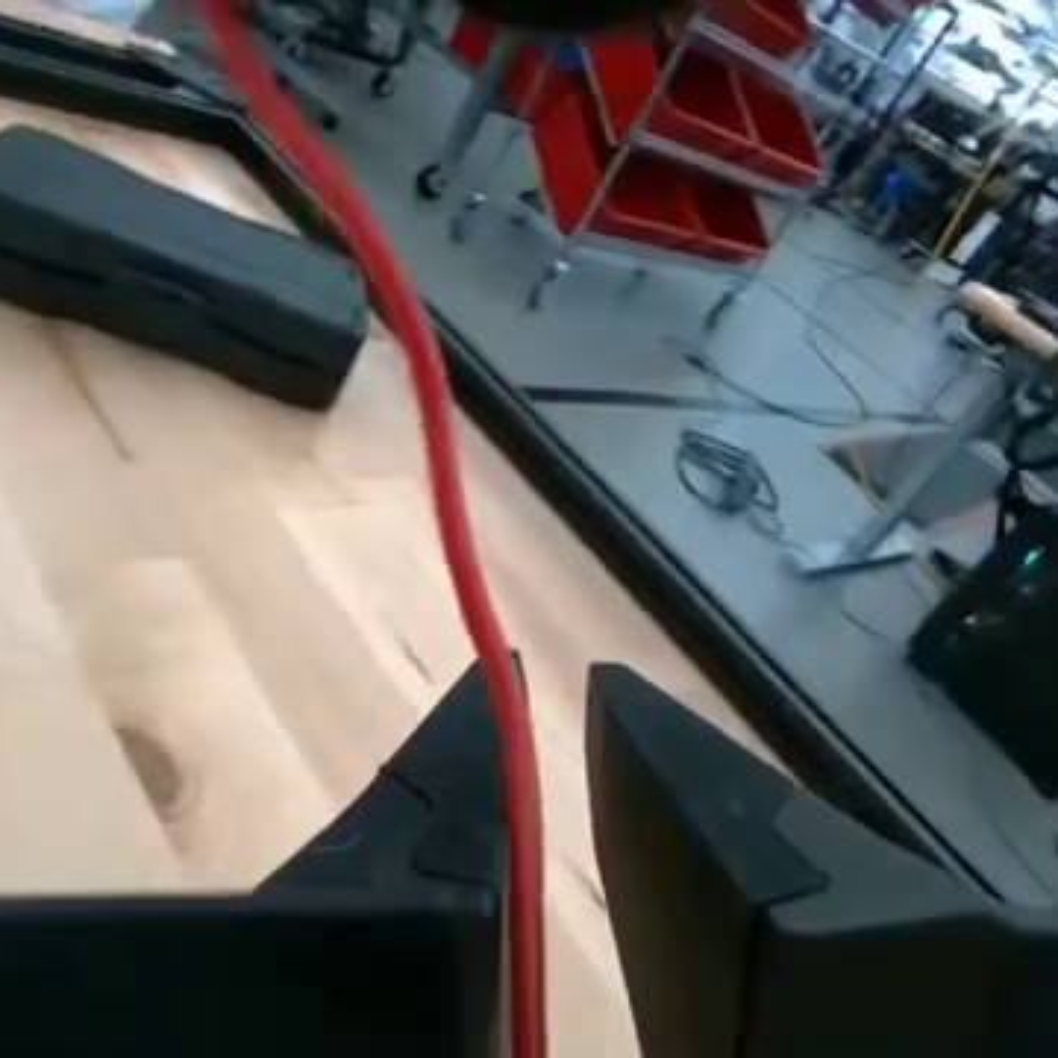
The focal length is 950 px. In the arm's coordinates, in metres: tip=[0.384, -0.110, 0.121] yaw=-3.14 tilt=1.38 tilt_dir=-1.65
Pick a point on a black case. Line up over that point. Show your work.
Black case: pixel (74, 239)
Going straight down, the gripper lands: below the image
Offset right in the image ≈ -0.135 m
Offset up in the image ≈ 0.262 m
Image right, in the arm's axes = (cos(yaw), sin(yaw)) = (cos(-3.14), sin(-3.14)) = (-1.000, -0.002)
Image up, in the arm's axes = (-sin(yaw), cos(yaw)) = (0.002, -1.000)
Move = offset right × image right + offset up × image up = -0.135 × (-1.000, -0.002) + 0.262 × (0.002, -1.000) = (0.136, -0.262) m
Goal = tip + move = (0.384, -0.110) + (0.136, -0.262) = (0.520, -0.372) m
Distance to move = √(0.136² + (-0.262)²) = 0.295 m
Already lined up (within 0.02 m)? 0.295 ≥ 0.02, so no
